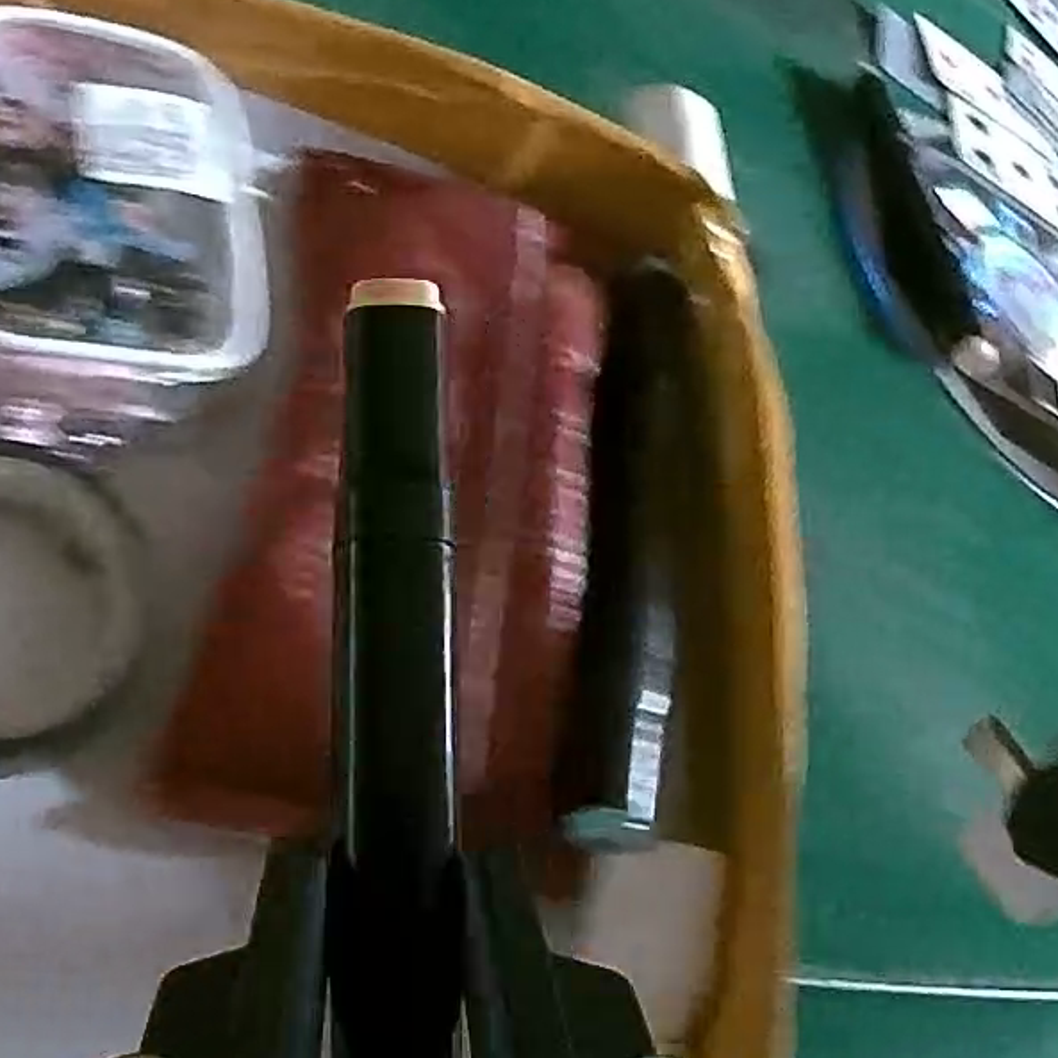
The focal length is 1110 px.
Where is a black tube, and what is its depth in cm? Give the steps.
Location: (395, 914)
Edge pixels: (336, 856), (455, 856)
Apparent size = 455 - 336 = 119 px
Actual size ≈ 1.3 cm
Distance from the camera = focal length * actual size / apparent size = 1110 * 1.3 / 119 = 12.1 cm
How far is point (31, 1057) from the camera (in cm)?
17.0
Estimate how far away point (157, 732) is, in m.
0.197
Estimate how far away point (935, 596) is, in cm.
29.1
